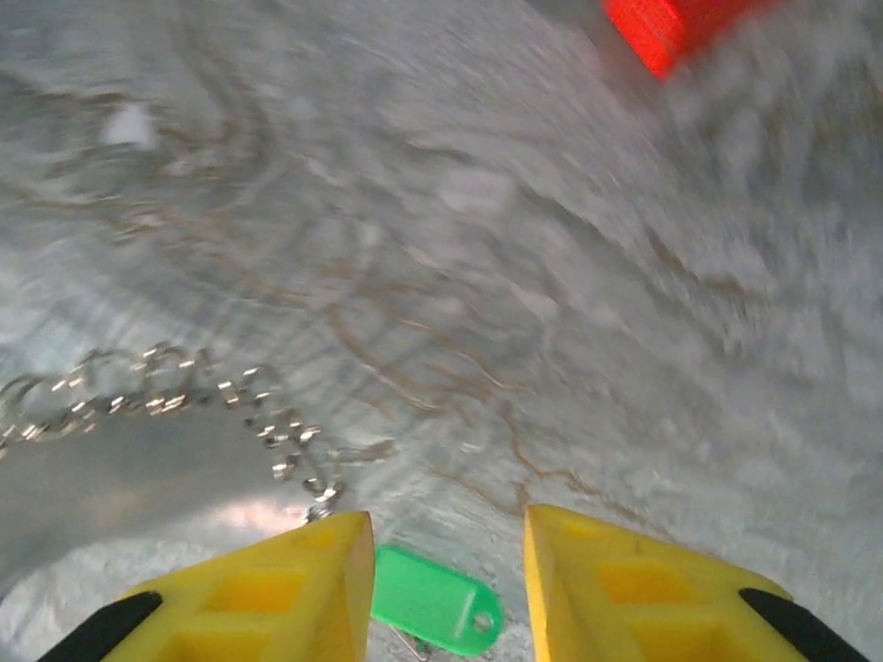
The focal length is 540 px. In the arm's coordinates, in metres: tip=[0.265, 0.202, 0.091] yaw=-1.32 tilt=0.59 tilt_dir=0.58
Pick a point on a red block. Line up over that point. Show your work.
Red block: pixel (664, 31)
Spot straight below the gripper: (499, 471)
Gap right in the picture ≈ 0.052 m
Gap up in the picture ≈ 0.119 m
Picture right, in the arm's axes = (cos(yaw), sin(yaw)) = (cos(-1.32), sin(-1.32)) = (0.248, -0.969)
Picture up, in the arm's axes = (-sin(yaw), cos(yaw)) = (0.969, 0.248)
Move = gap right · picture right + gap up · picture up = 0.052 · (0.248, -0.969) + 0.119 · (0.969, 0.248) = (0.128, -0.021) m
New position = tip + move = (0.265, 0.202) + (0.128, -0.021) = (0.393, 0.181) m
Distance to move = √(0.128² + (-0.021)²) = 0.130 m
Lined up before the move (within 0.02 m)? 0.130 ≥ 0.02, so no
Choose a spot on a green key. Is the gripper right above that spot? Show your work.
Green key: pixel (428, 600)
Spot straight below the gripper: (499, 471)
Gap right in the picture ≈ -0.023 m
Gap up in the picture ≈ -0.040 m
Picture right, in the arm's axes = (cos(yaw), sin(yaw)) = (cos(-1.32), sin(-1.32)) = (0.248, -0.969)
Picture up, in the arm's axes = (-sin(yaw), cos(yaw)) = (0.969, 0.248)
Move = gap right · picture right + gap up · picture up = -0.023 · (0.248, -0.969) + (-0.040) · (0.969, 0.248) = (-0.044, 0.012) m
New position = tip + move = (0.265, 0.202) + (-0.044, 0.012) = (0.221, 0.214) m
Distance to move = √((-0.044)² + 0.012²) = 0.046 m
Lined up (within 0.02 m)? 0.046 ≥ 0.02, so no
